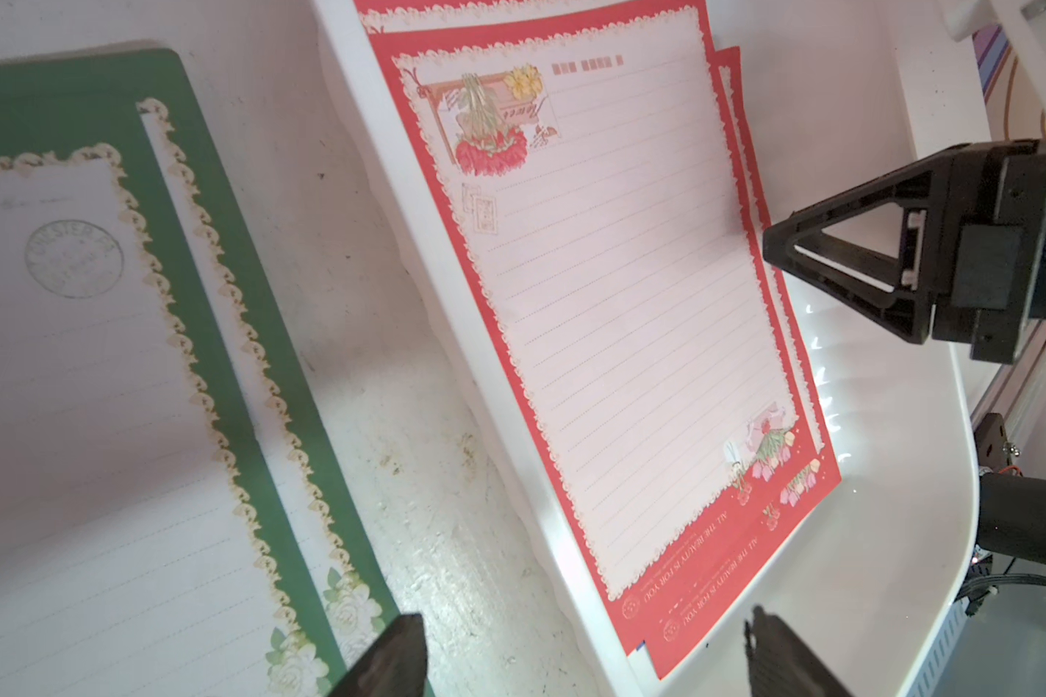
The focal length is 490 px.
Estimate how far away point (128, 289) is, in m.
0.135
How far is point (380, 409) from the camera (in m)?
0.171
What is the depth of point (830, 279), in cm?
23.3
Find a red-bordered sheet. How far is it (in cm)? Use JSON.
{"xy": [519, 101], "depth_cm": 20.0}
